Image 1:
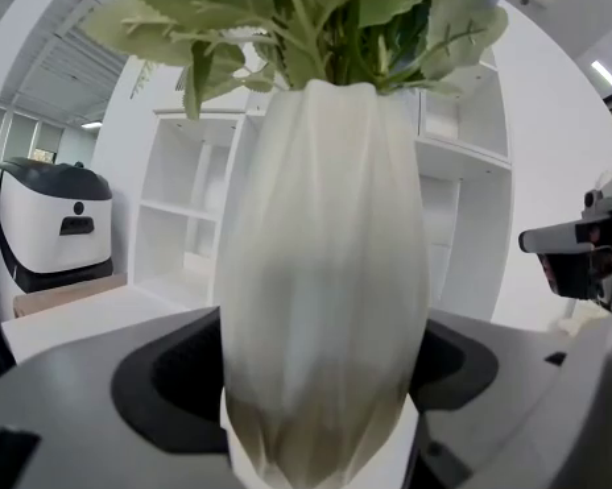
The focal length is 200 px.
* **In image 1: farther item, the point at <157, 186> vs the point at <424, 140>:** the point at <157, 186>
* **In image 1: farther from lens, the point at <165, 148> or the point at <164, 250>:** the point at <164, 250>
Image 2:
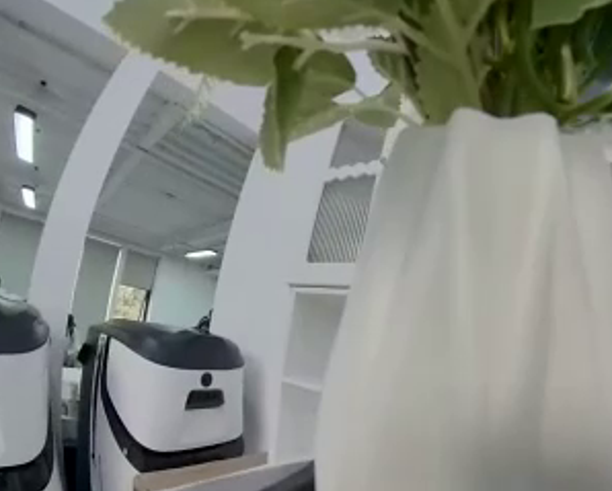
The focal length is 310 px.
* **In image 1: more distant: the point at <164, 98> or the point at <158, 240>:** the point at <158, 240>
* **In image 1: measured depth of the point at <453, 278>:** 582 millimeters
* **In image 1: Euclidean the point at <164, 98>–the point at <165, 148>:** 142 millimeters
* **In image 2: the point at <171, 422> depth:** 1011 millimeters
